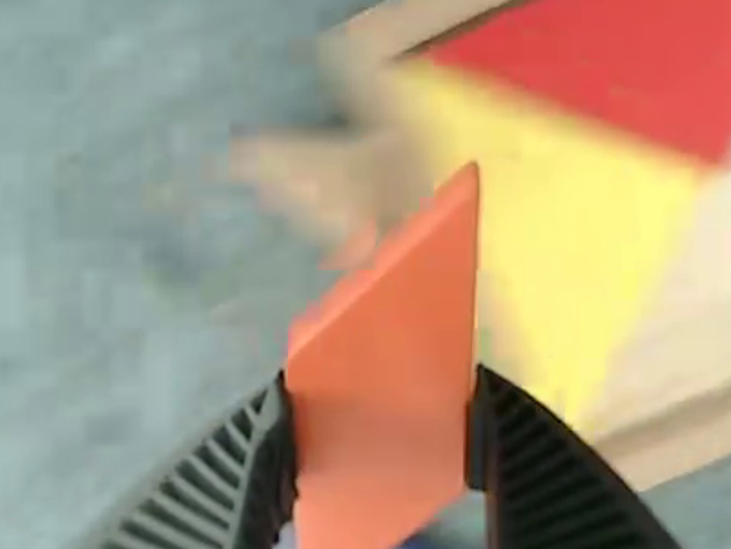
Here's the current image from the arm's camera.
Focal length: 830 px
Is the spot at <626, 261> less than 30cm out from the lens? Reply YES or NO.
YES.
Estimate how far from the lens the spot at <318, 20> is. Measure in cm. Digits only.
16.3
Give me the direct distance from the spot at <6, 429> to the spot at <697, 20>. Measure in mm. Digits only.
169
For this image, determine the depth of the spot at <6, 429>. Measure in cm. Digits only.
19.1
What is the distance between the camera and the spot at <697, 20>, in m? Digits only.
0.150
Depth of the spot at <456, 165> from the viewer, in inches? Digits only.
6.4
